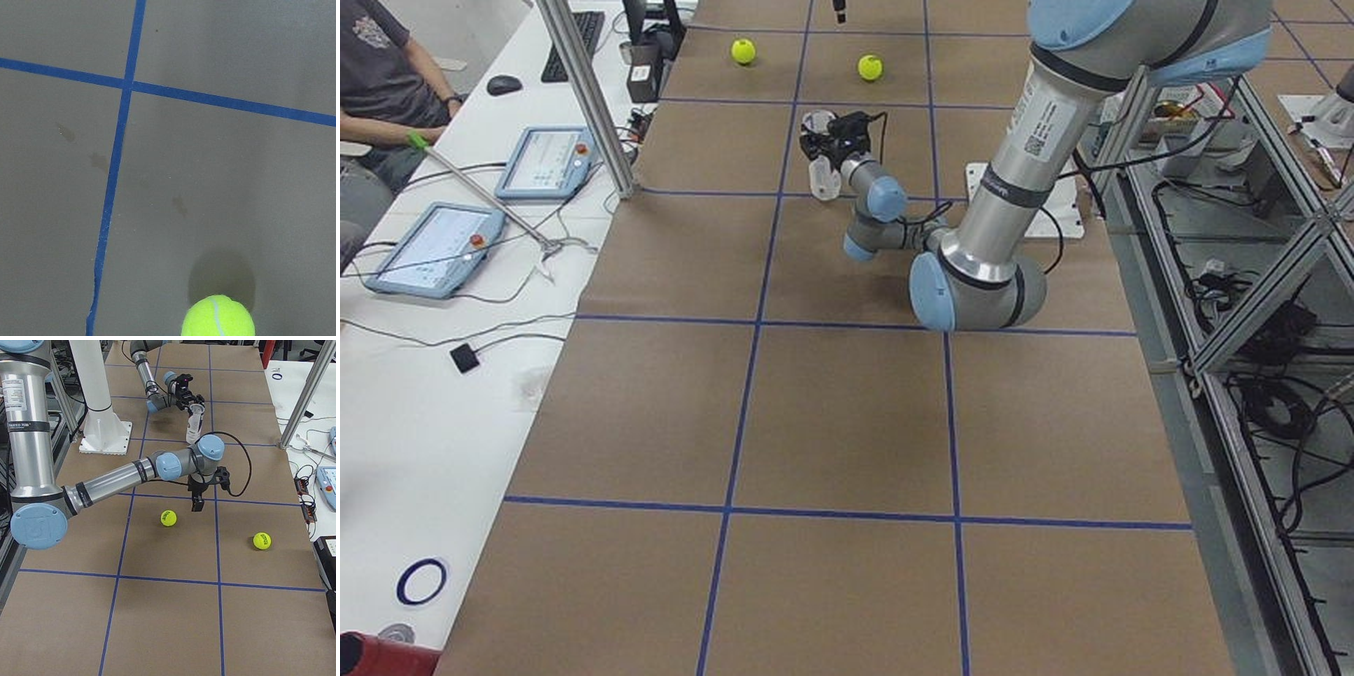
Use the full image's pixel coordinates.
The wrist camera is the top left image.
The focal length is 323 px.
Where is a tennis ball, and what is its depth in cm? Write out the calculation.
Pixel: (218, 316)
Endpoints: (185, 315), (251, 315)
Apparent size = 251 - 185 = 66 px
Real size: about 6.2 cm
Depth = focal length * real size / apparent size = 323 * 6.2 / 66 = 30.3 cm
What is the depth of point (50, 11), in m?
0.333
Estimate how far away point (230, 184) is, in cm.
33.0
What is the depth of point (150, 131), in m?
0.333
